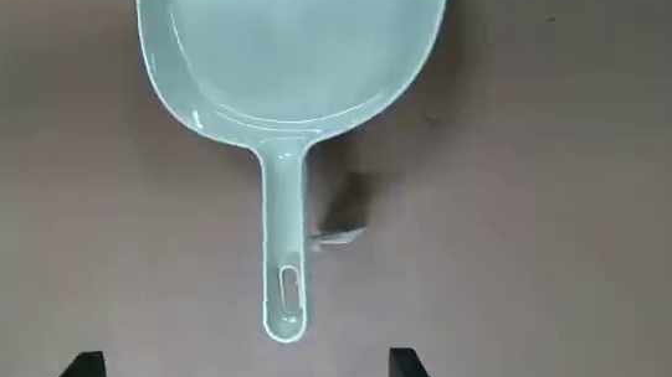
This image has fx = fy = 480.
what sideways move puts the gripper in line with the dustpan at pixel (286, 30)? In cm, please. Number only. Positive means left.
-1.3
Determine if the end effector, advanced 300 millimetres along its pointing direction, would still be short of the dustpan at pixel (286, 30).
no
